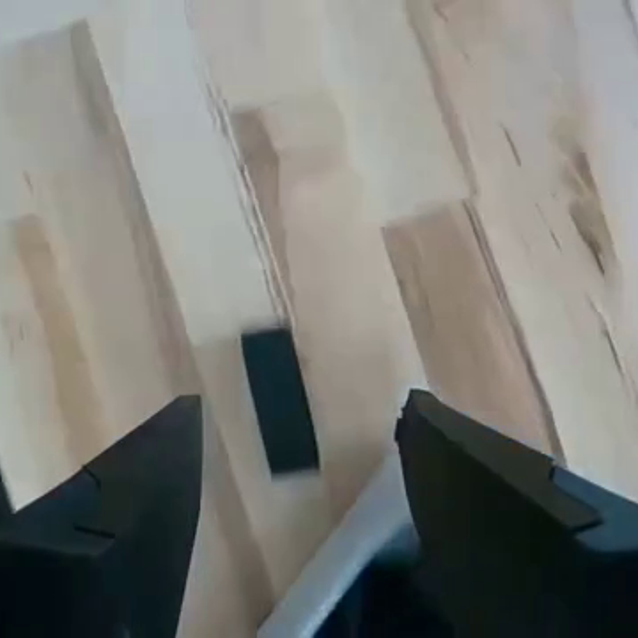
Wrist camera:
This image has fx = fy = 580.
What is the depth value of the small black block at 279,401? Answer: 22.6 centimetres
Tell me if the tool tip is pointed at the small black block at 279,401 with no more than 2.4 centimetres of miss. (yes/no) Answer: No
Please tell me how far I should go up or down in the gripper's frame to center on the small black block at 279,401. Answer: Down by 5.3 centimetres
